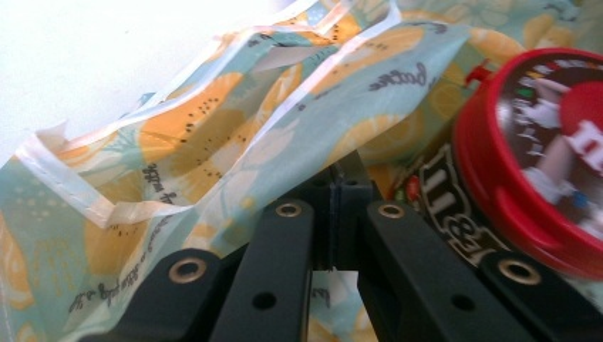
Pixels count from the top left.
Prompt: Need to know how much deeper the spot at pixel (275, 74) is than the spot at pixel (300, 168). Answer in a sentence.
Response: Depth difference is 4.7 cm.

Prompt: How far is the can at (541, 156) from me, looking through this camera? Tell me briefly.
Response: Roughly 7.1 cm from the viewpoint.

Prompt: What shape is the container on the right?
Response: It is a round cylinder.

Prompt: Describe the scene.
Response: A black gripper with brass-coloured rings reaches in from the bottom of the view. Beside it are a crinkled, fruit-patterned sheet or bag with pale edging and a round container with a red rim. A plain white surface fills the upper left.

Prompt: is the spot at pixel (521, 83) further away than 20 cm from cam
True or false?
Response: False

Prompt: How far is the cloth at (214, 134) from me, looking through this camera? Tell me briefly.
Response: Close to 11.9 cm.

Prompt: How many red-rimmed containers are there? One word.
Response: One

